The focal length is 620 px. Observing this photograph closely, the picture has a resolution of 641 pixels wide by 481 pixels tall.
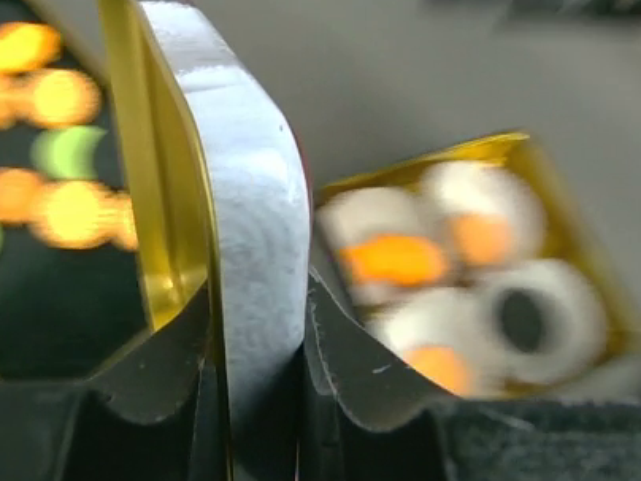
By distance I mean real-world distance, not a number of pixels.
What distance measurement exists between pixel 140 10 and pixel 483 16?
504 millimetres

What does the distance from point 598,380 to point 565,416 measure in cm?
47.4

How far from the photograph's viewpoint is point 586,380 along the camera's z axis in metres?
0.455

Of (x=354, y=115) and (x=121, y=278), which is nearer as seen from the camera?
(x=121, y=278)

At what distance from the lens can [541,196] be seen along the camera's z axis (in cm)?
46.8

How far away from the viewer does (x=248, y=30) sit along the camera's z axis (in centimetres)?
49.7

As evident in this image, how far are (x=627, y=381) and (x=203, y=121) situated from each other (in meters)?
0.463

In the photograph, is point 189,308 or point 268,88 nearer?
point 189,308

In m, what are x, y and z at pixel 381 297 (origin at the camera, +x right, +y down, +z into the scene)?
(0.039, 0.037, 0.419)

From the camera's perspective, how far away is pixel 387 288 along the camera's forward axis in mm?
427

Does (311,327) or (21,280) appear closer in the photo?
(311,327)

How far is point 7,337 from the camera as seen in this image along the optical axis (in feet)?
1.218

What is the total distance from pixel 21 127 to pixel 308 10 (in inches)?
10.02

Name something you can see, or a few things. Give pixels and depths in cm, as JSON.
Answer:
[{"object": "gold lid", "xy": [219, 121], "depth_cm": 9.0}]

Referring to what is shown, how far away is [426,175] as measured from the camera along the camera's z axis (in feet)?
1.519

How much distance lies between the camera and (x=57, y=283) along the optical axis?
1.278ft

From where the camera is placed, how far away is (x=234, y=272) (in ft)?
0.296

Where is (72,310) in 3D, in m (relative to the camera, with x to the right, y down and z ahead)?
(-0.159, 0.045, 0.387)
